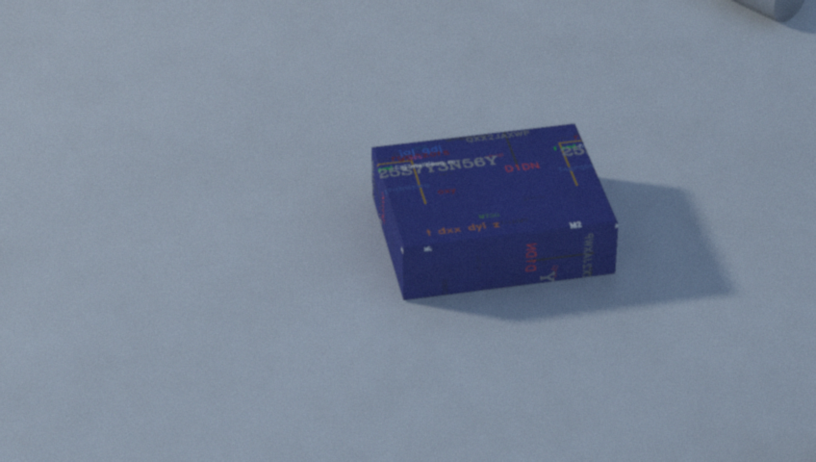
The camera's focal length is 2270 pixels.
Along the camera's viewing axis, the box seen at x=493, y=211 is 89.8 centimeters out.
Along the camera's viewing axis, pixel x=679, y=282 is 90.5 centimeters out.
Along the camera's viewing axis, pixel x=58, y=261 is 91.9 centimeters out.
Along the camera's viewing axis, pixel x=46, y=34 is 105.3 centimeters out.
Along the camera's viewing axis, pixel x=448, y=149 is 93.2 centimeters out.
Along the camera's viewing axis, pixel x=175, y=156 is 97.5 centimeters out.
